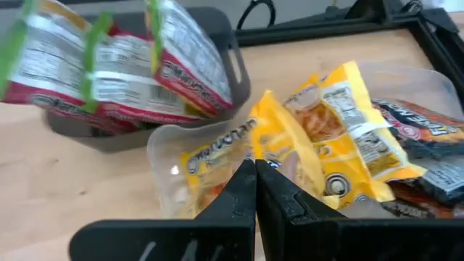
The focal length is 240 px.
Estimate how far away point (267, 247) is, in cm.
8.1
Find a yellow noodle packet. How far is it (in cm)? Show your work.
Position in the image: (351, 141)
Endpoints: (310, 79), (386, 200)
Size in the image = sqrt((386 - 310)**2 + (200 - 79)**2) = 143 px
Actual size ~ 11.7 cm
Distance = focal length * actual size / size in the image = 240 * 11.7 / 143 = 19.6 cm
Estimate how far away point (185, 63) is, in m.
0.216
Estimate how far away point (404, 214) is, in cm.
22.4
